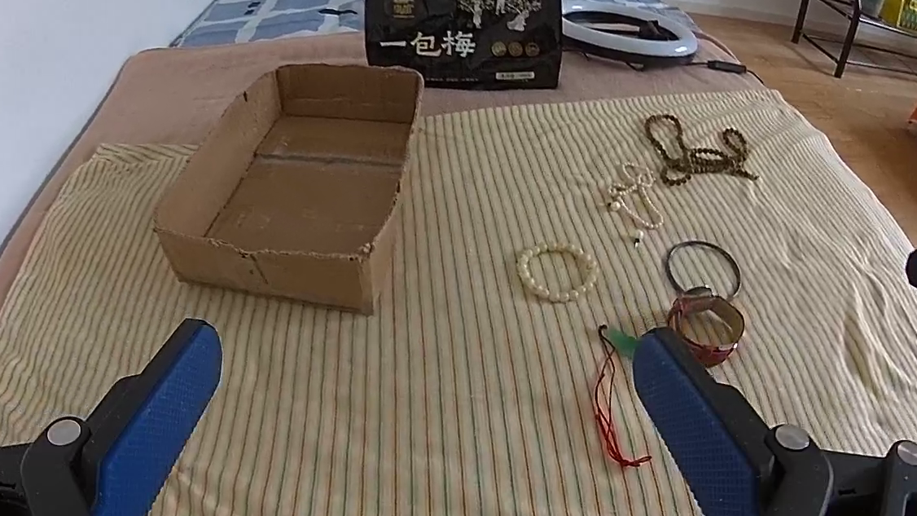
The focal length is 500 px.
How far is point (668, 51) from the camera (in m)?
0.632
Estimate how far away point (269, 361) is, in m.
0.314
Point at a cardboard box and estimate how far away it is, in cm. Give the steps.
Position in the image: (287, 198)
Endpoints: (193, 156), (399, 193)
Apparent size = sqrt((399 - 193)^2 + (193 - 156)^2) = 209 px
Real size: about 18.3 cm
Depth = focal length * real size / apparent size = 500 * 18.3 / 209 = 43.8 cm
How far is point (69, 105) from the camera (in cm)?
53.7
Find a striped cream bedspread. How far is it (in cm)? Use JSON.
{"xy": [390, 482], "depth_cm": 25.0}
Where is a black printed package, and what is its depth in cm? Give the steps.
Position in the image: (476, 25)
Endpoints: (365, 25), (561, 25)
Apparent size = 561 - 365 = 196 px
Real size: about 23.4 cm
Depth = focal length * real size / apparent size = 500 * 23.4 / 196 = 59.7 cm
